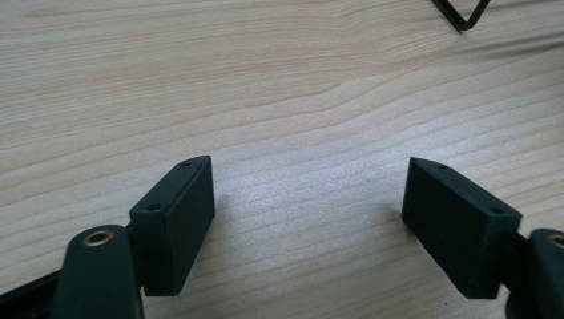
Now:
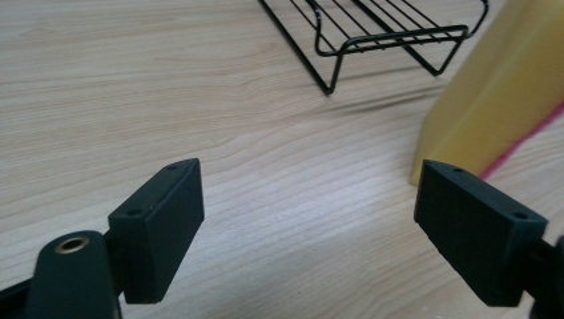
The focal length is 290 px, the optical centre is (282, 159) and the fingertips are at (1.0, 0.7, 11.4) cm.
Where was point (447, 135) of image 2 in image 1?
out of view
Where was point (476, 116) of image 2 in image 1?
out of view
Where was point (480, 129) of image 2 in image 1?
out of view
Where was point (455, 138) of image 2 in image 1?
out of view
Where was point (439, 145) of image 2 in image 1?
out of view
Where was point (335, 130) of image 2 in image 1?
[477, 80]
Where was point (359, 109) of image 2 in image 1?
[509, 51]
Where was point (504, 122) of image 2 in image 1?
out of view
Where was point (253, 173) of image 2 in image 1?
[368, 131]
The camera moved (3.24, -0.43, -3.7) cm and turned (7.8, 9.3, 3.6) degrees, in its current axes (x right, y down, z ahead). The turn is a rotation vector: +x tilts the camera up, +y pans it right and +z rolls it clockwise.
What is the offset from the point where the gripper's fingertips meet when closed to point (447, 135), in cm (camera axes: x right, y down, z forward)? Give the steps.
Same point in image 1: out of view, so can't triangulate
Depth ≈ 14.1 cm
Right of the camera = (x - centre x) × depth / focal length = (447 - 282) × 14.1 / 290 = 8.0 cm
Down from the camera = (y - centre y) × depth / focal length = (135 - 159) × 14.1 / 290 = -1.2 cm
Offset = (right, down, depth) - fingertips = (8.0, -1.2, 14.1) - (1.0, 0.7, 11.4) = (7.0, -1.9, 2.7) cm
Would the fingertips close on that exact spot? no
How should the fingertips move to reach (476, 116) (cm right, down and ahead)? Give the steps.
Same point in image 1: out of view, so can't triangulate
Depth ≈ 12.7 cm
Right of the camera = (x - centre x) × depth / focal length = (476 - 282) × 12.7 / 290 = 8.5 cm
Down from the camera = (y - centre y) × depth / focal length = (116 - 159) × 12.7 / 290 = -1.9 cm
Offset = (right, down, depth) - fingertips = (8.5, -1.9, 12.7) - (1.0, 0.7, 11.4) = (7.5, -2.6, 1.3) cm
Would the fingertips close on that exact spot? no
